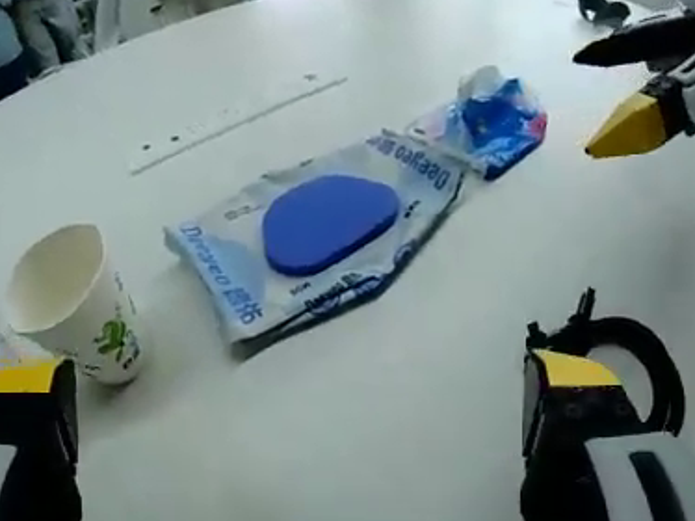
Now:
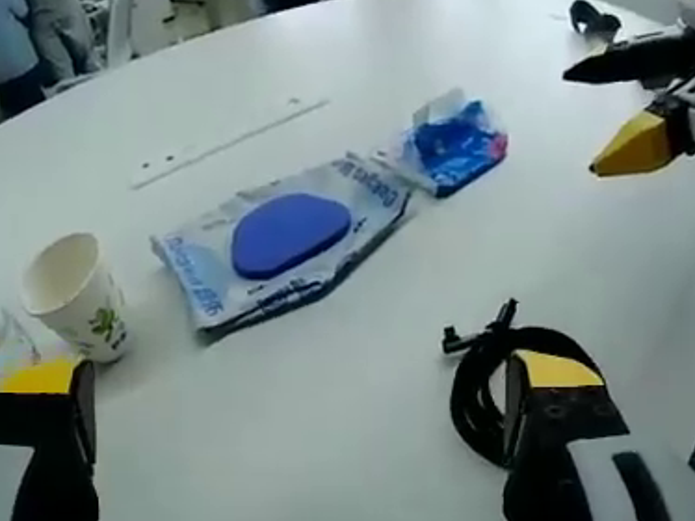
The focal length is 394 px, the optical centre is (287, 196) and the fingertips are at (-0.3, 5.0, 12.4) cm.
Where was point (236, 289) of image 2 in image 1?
[276, 288]
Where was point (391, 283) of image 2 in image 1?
[454, 276]
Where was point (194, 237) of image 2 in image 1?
[215, 227]
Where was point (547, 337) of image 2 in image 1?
[627, 329]
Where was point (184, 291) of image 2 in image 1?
[211, 293]
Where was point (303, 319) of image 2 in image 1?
[358, 321]
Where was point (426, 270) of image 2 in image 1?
[489, 260]
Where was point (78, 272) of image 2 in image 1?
[80, 276]
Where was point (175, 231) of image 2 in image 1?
[193, 220]
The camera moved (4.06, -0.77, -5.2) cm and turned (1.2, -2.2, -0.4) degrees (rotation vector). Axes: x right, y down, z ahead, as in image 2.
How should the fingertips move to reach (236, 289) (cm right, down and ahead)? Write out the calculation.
Same point in image 1: (276, 288)
Lens distortion: small
Without the rotation = (276, 288) rotated by (-1.2, 2.2, 0.4) degrees = (290, 297)
Parallax in x = 290 - 236 = 54 px
Pixels from centre = 290 - 287 = 3 px
Depth = (focal length · move right - pixels from centre · move ahead) / parallax = (394 · 4.06 - 3 · (-5.2)) / 54 = (1599.64 - (-15.6)) / 54 = 1615.24 / 54 = 29.9 cm
Right of the camera ≈ -3.9 cm
Down from the camera ≈ 7.3 cm
From the fingertips = (right, down, depth) - fingertips = (-3.9, 7.3, 29.9) - (-0.3, 5.0, 12.4) = (-3.6, 2.3, 17.5) cm
Is that point where the fingertips would close? no
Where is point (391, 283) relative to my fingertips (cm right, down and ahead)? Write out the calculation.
Same point in image 1: (454, 276)
Lens distortion: too large to triangulate
Estimated depth ≈ 28.9 cm
Right of the camera ≈ 7.9 cm
Down from the camera ≈ 6.7 cm
From the fingertips = (right, down, depth) - fingertips = (7.9, 6.7, 28.9) - (-0.3, 5.0, 12.4) = (8.2, 1.7, 16.5) cm
Is that point where the fingertips would close? no
